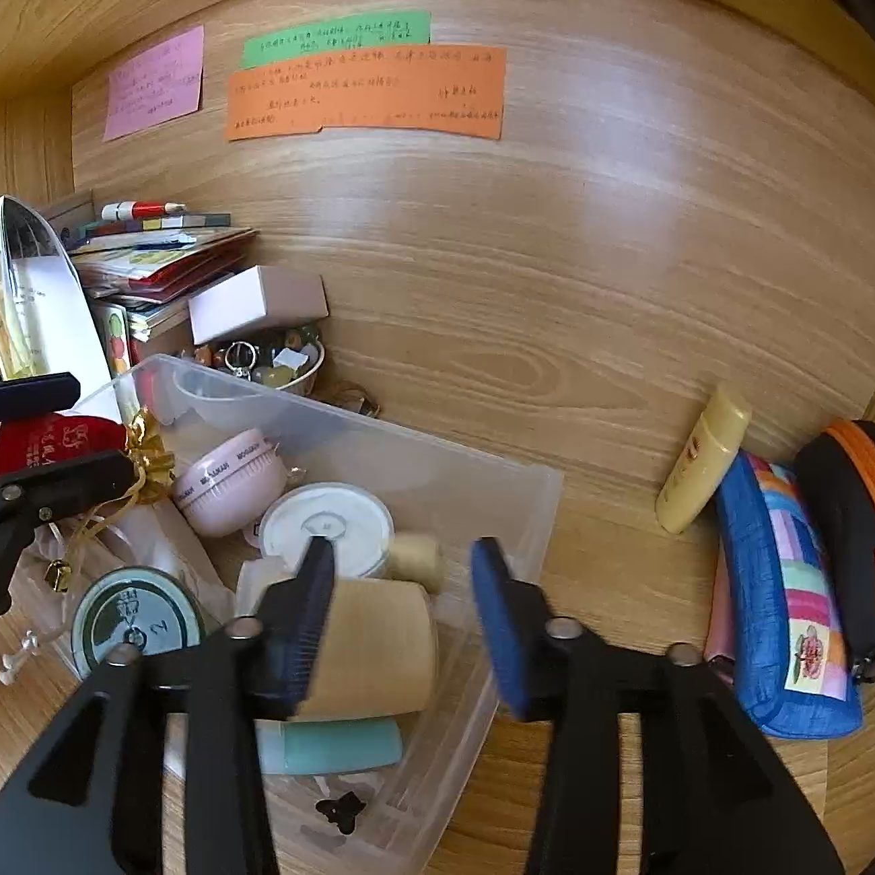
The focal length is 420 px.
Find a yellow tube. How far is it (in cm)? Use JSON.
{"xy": [703, 458], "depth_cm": 20.1}
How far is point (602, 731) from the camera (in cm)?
4.9
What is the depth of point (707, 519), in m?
0.247
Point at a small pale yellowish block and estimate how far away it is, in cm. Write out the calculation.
Location: (417, 554)
Opposite edges: (386, 555), (444, 568)
Apparent size = √((444 − 386)² + (568 − 555)²) = 59 px
Actual size ≈ 2.7 cm
Distance from the camera = focal length × actual size ÷ apparent size = 420 × 2.7 ÷ 59 = 19.2 cm
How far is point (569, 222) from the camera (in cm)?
20.4
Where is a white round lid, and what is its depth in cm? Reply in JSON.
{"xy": [333, 522], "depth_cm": 19.5}
